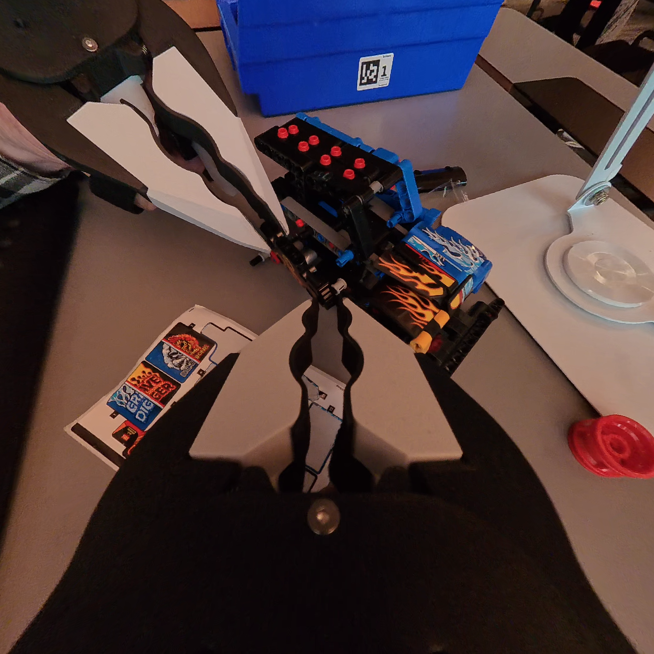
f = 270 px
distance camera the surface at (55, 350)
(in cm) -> It's about 18.6 centimeters away.
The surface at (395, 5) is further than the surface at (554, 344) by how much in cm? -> 7.7 centimeters farther.
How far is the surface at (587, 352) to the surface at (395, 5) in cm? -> That's roughly 35.3 centimeters.
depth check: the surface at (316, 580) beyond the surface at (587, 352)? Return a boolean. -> False
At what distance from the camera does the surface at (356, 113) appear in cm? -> 33.1 centimeters.
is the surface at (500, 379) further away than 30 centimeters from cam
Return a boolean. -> False
